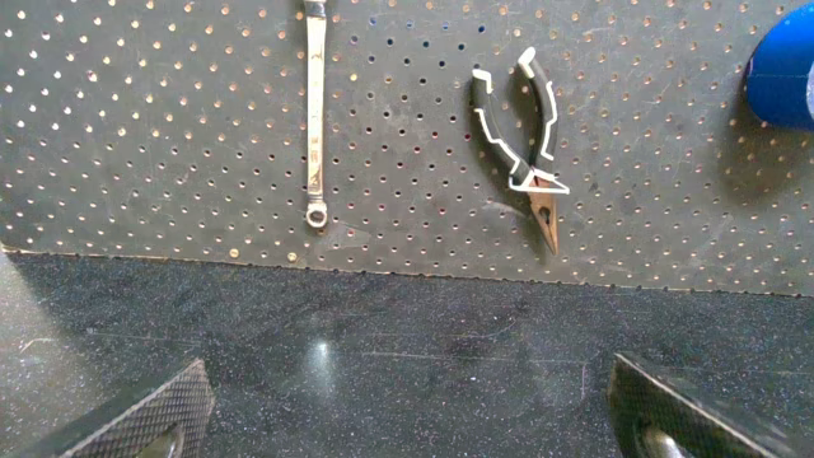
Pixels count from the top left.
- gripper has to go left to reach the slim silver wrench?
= Yep.
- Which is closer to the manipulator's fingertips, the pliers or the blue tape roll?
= pliers
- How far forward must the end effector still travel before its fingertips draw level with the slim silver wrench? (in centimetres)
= 24.8
